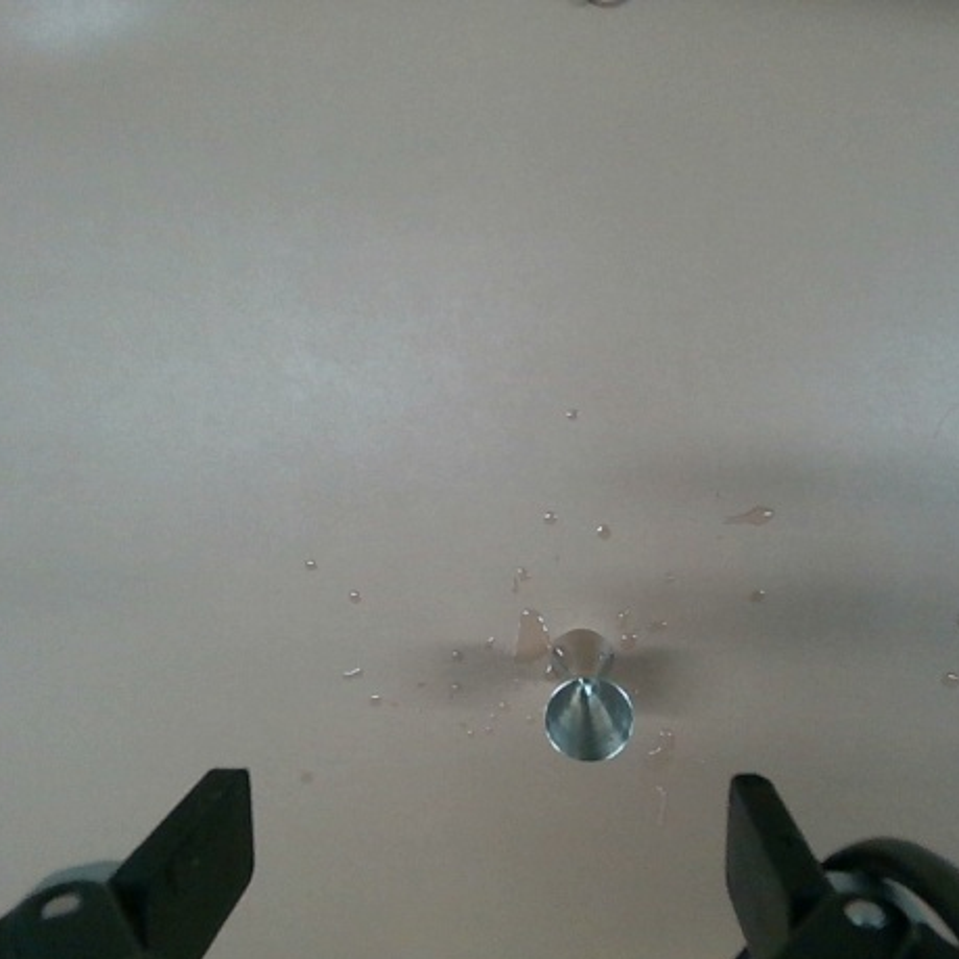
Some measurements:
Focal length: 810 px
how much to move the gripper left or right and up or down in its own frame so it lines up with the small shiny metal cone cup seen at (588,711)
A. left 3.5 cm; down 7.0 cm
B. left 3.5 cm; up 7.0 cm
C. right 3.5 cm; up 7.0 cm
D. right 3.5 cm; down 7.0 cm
D
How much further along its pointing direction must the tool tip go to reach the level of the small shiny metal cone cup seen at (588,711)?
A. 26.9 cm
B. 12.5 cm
A
